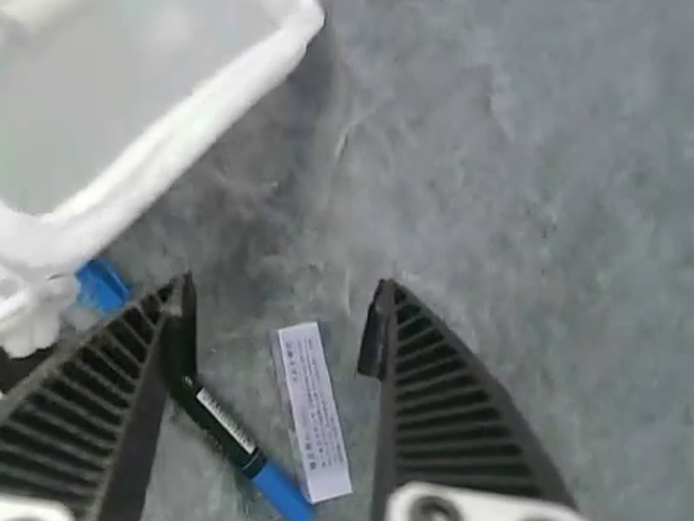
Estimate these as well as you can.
How wide should I open the fingers to get around the small white printed strip? In cm, please. Use a full sentence. -> A grasp on the small white printed strip requires a jaw opening of about 1.9 centimetres.
Camera distance of the small white printed strip? In cm, please. Use a full sentence. -> The depth at the small white printed strip is 24.8 centimetres.
